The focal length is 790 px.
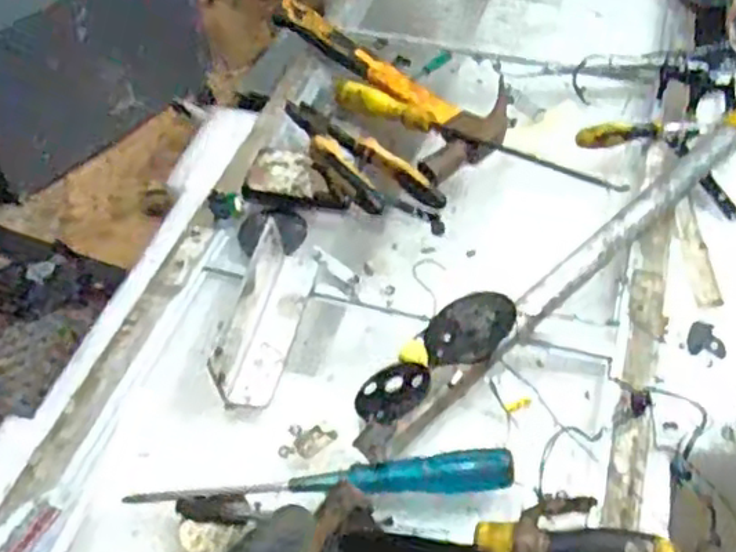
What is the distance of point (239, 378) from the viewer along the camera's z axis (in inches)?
23.31

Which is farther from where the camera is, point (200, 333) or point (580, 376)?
point (200, 333)

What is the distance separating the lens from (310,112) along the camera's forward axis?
2.393ft

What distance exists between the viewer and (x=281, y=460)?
0.553 meters

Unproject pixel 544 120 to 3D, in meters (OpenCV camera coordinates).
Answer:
(0.172, -0.150, 0.736)

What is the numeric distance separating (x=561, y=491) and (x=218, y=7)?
116.9 centimetres

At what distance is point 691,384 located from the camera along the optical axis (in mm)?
572

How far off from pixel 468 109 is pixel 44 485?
449mm

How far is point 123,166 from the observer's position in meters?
1.190

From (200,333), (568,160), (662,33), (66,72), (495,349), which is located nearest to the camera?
(495,349)

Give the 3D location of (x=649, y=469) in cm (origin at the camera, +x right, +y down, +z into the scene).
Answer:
(19.9, 13.4, 54.7)

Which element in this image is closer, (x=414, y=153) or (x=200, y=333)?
(x=200, y=333)

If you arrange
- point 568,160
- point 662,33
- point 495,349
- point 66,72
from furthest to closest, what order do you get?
point 66,72, point 662,33, point 568,160, point 495,349

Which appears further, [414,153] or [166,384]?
[414,153]

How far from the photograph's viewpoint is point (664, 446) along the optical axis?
54.9 centimetres

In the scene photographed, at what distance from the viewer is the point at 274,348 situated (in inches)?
23.97

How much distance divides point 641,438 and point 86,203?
0.860 meters

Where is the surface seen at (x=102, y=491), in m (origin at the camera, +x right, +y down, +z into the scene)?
(-0.167, 0.137, 0.553)

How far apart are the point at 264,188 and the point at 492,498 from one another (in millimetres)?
323

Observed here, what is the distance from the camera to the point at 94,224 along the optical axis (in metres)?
1.120

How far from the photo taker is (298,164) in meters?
0.695

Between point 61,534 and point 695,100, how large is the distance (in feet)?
2.097

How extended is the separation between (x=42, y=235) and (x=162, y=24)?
1.175ft
